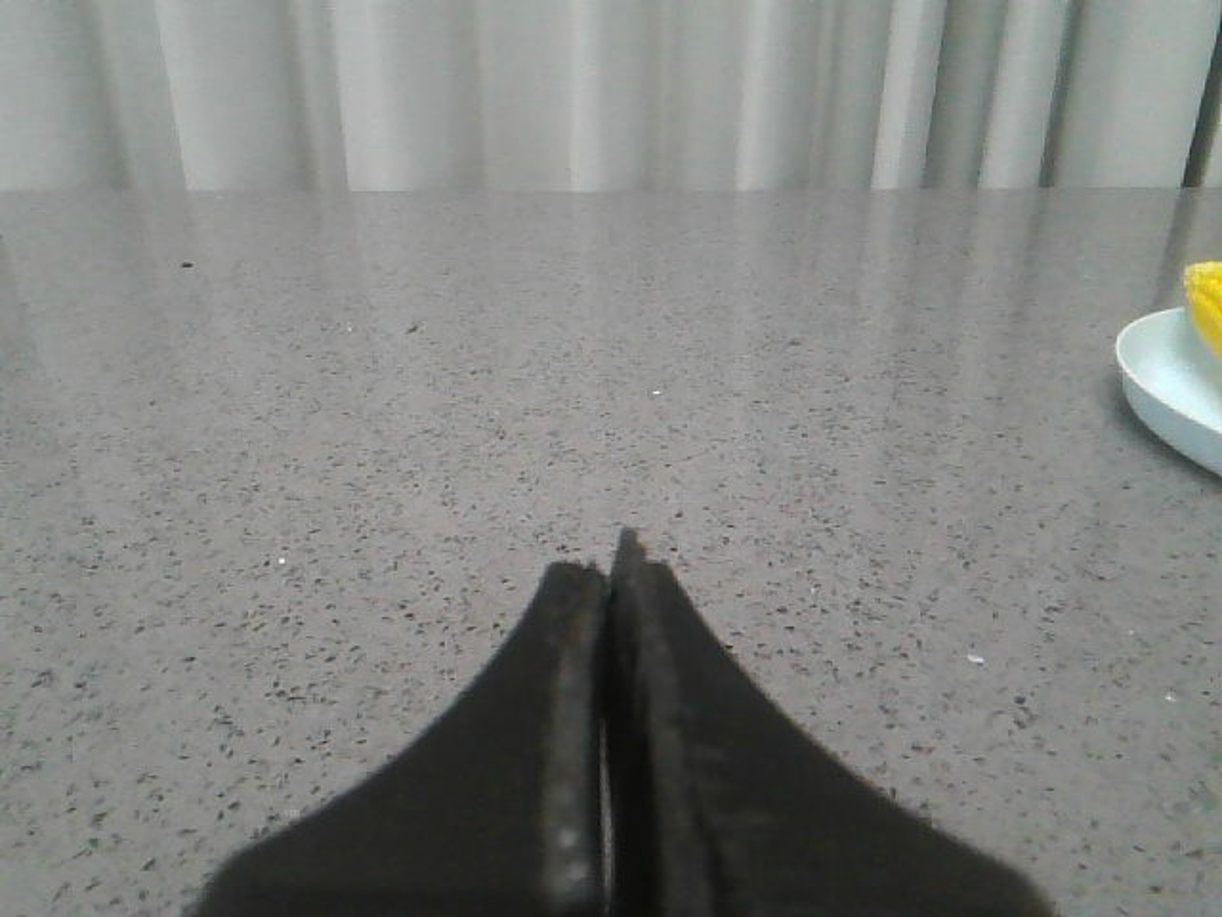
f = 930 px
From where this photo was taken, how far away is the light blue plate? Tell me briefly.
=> About 14.8 in from the camera.
